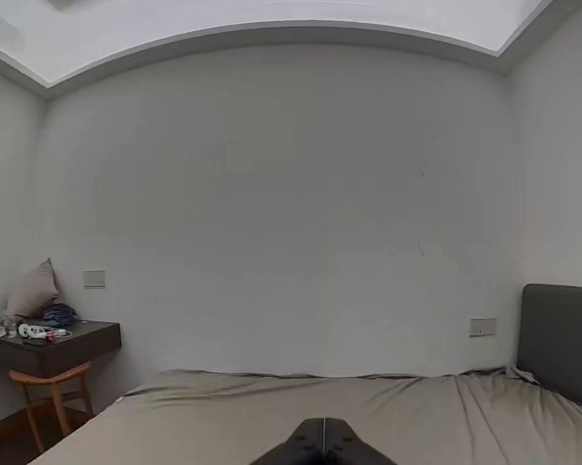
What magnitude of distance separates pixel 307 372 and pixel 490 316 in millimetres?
1033

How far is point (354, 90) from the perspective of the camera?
1.498 meters

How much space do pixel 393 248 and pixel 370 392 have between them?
689 mm

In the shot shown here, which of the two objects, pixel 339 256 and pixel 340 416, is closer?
pixel 340 416

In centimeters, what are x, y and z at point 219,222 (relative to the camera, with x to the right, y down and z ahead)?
(-35.3, -5.5, 145.4)

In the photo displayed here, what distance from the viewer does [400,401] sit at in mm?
989

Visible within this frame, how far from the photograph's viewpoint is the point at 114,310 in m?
1.449

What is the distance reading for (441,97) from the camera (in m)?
1.463

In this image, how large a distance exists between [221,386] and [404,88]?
1.809m

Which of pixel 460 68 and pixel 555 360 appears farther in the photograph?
pixel 460 68

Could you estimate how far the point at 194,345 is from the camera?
4.555ft

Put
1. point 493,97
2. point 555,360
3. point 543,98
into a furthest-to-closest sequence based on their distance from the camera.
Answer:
point 493,97 → point 543,98 → point 555,360

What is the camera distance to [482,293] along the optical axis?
51.27 inches

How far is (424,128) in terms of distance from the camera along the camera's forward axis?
1.442 m

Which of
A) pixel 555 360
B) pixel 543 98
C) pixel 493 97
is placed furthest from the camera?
pixel 493 97

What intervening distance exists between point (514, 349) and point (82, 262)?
8.474 ft

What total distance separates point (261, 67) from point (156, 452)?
1.834m

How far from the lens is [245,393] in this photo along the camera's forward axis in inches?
43.66

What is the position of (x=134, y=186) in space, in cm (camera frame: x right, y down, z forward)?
(-87.4, -28.8, 152.5)

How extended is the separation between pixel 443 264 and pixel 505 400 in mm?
728

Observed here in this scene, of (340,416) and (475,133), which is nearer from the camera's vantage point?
(340,416)

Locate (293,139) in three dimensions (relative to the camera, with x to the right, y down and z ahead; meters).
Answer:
(0.006, -0.482, 1.482)

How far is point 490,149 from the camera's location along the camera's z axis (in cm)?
140.1
